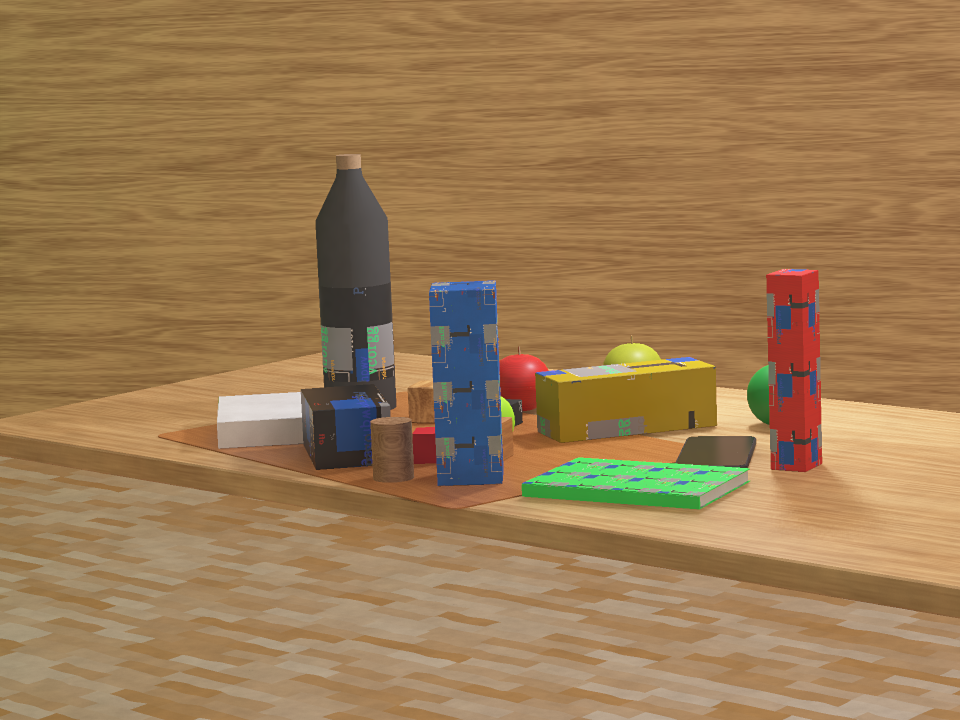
Please tell me the depth of the cylinder at 392,449 as seen from the camera.

about 2.70 metres

Of the two, the point at 422,367 and the box at 341,424, which one is farther back?

the point at 422,367

How much farther than the point at 806,463 is the point at 353,306 from the camera?

about 0.40 metres

What is the distance between the camera and the point at 642,380?

about 2.90 metres

